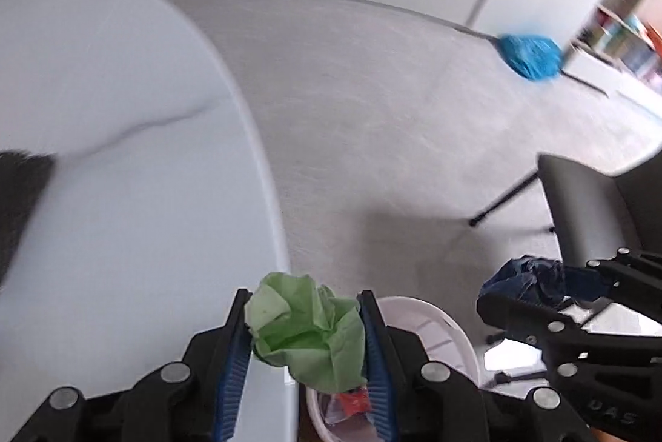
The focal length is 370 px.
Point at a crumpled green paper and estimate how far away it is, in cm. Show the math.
Location: (307, 333)
Edge pixels: (290, 374), (332, 291)
Size in the image = sqrt((332 - 290)^2 + (374 - 291)^2) = 93 px
Actual size: about 2.9 cm
Distance from the camera = focal length * actual size / size in the image = 370 * 2.9 / 93 = 11.5 cm
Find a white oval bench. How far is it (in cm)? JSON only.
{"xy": [80, 112], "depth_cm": 29.5}
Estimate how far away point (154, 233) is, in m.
0.26
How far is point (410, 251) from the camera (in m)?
1.14
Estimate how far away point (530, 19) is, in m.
1.69
